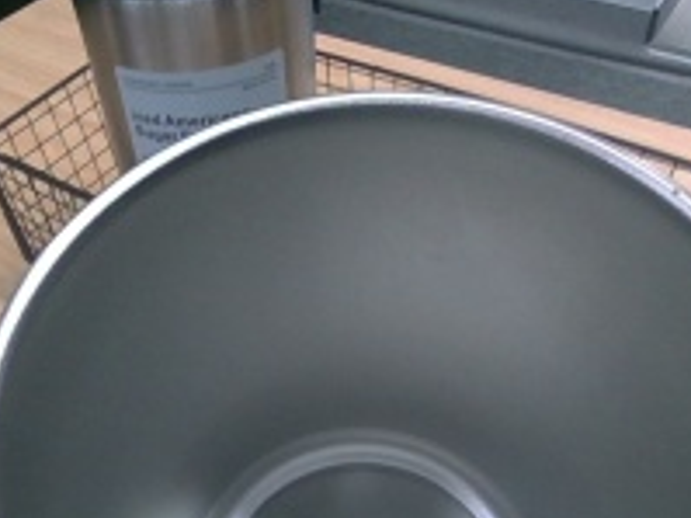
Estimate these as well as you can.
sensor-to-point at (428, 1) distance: 192.1 centimeters
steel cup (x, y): (411, 422)
